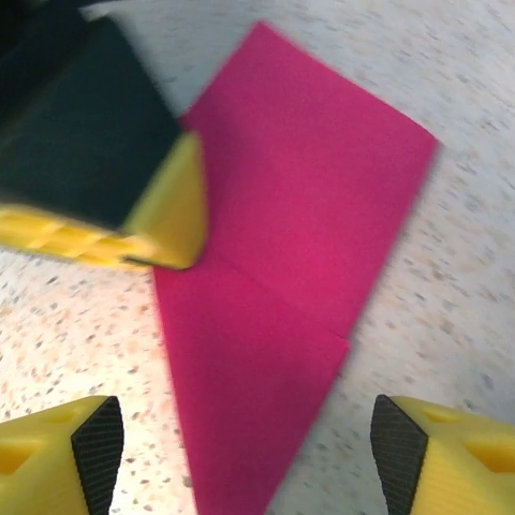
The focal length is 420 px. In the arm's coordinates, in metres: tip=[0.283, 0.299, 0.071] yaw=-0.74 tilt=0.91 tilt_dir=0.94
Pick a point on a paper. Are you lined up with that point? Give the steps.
Paper: at (304, 247)
Where the gripper would land if lowered vertically: (270, 433)
Error right in the image ≈ 0.016 m
Error up in the image ≈ 0.066 m
Image right, in the arm's axes = (cos(yaw), sin(yaw)) = (cos(-0.74), sin(-0.74)) = (0.738, -0.674)
Image up, in the arm's axes = (-sin(yaw), cos(yaw)) = (0.674, 0.738)
Move = error right × image right + error up × image up = 0.016 × (0.738, -0.674) + 0.066 × (0.674, 0.738) = (0.056, 0.038) m
Target = tip + move = (0.283, 0.299) + (0.056, 0.038) = (0.339, 0.337) m
Distance to move = √(0.056² + 0.038²) = 0.068 m
Lined up (within 0.02 m)? 0.068 ≥ 0.02, so no
